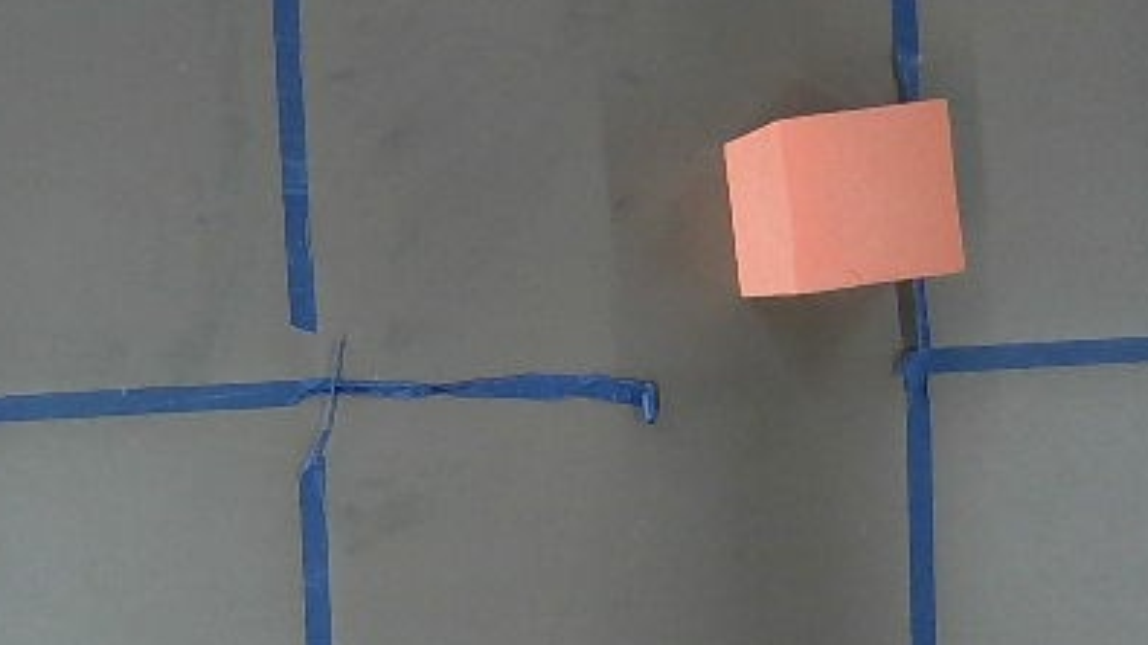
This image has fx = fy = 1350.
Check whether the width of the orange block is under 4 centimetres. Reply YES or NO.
NO
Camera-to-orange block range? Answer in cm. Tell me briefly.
The depth of the orange block is 45.9 centimetres.
